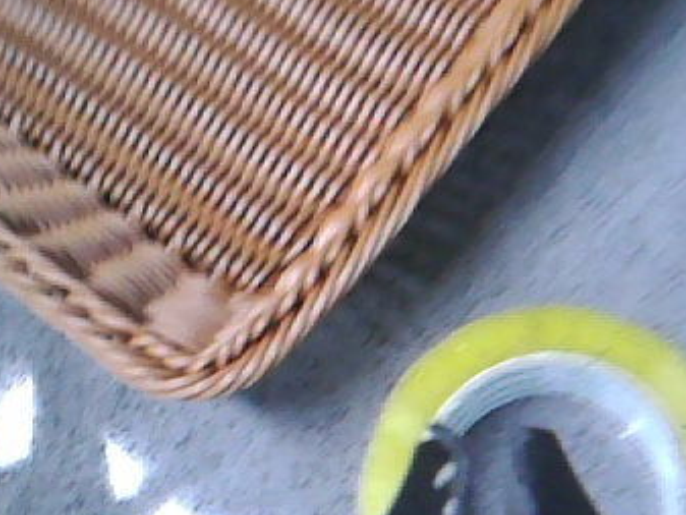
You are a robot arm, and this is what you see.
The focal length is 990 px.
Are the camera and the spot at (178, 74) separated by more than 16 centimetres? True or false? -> true
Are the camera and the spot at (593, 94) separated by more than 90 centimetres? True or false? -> false
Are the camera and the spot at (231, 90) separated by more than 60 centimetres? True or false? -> false
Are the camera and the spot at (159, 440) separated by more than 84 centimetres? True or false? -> false
